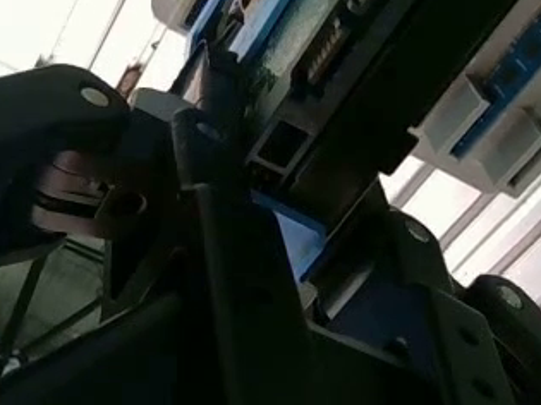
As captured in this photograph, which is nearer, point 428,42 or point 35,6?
point 428,42

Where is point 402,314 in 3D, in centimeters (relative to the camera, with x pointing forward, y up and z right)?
(10.7, -1.7, 2.0)

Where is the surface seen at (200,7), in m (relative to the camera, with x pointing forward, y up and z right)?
(0.298, 0.087, -0.031)

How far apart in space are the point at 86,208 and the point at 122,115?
0.052 feet

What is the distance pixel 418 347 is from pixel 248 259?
0.029 meters

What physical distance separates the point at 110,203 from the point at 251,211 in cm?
2.5

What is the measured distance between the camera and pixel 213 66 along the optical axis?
0.144 metres

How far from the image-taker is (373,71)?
4.31 inches

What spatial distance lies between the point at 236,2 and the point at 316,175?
8.3cm

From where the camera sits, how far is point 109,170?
107 mm

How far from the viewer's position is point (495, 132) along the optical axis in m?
0.347

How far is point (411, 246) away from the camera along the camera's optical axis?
122mm

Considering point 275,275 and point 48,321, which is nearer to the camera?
point 275,275

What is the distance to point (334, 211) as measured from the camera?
0.405ft

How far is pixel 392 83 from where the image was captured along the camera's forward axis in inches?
4.35

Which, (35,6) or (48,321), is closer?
(35,6)

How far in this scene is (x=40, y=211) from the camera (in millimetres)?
104

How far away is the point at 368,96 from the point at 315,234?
0.028 metres

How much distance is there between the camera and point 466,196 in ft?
1.255

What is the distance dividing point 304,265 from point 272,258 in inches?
1.58

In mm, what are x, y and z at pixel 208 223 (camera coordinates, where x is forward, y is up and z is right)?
(90, -3, -8)

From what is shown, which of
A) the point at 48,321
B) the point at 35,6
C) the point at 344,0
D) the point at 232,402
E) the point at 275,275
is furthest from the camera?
the point at 48,321

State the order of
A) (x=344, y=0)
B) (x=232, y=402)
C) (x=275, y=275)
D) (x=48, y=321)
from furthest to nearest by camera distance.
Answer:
1. (x=48, y=321)
2. (x=344, y=0)
3. (x=275, y=275)
4. (x=232, y=402)
